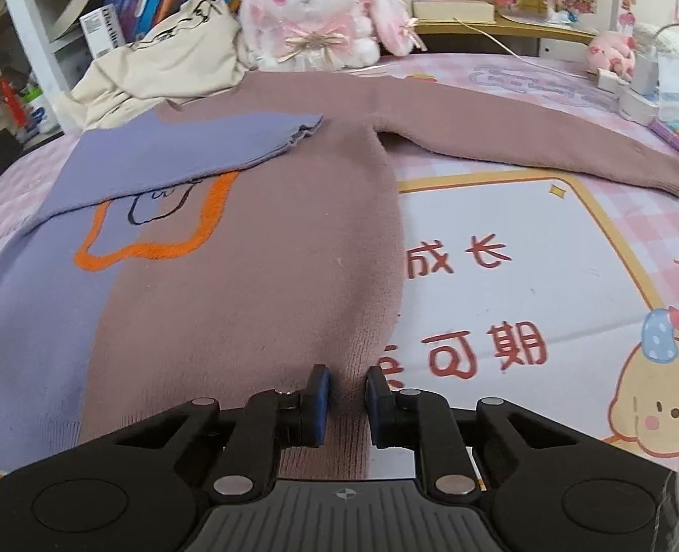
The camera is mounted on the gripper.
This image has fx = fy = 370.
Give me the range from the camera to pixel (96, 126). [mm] around 433 mm
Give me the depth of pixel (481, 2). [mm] around 435 mm
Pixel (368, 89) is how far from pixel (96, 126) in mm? around 391 mm
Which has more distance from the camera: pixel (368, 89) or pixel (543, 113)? pixel (368, 89)
